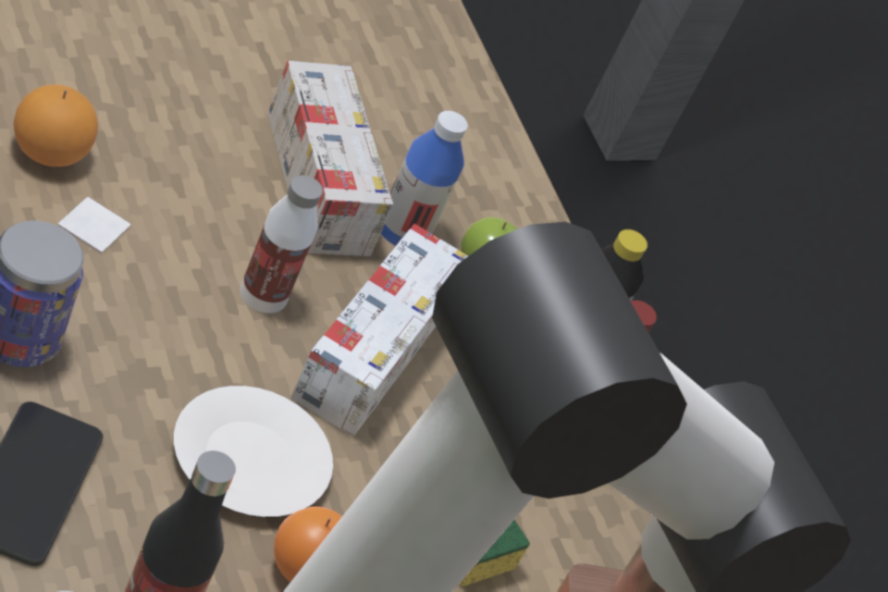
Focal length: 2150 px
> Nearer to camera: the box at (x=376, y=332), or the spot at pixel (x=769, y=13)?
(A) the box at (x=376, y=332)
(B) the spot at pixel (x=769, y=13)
A
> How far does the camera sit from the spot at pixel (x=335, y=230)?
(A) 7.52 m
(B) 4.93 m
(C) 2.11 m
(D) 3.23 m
C
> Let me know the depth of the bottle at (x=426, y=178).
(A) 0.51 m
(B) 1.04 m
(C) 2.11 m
C
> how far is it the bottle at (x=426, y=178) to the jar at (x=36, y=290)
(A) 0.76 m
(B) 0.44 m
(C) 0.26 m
B
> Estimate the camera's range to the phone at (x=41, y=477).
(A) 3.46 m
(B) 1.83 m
B
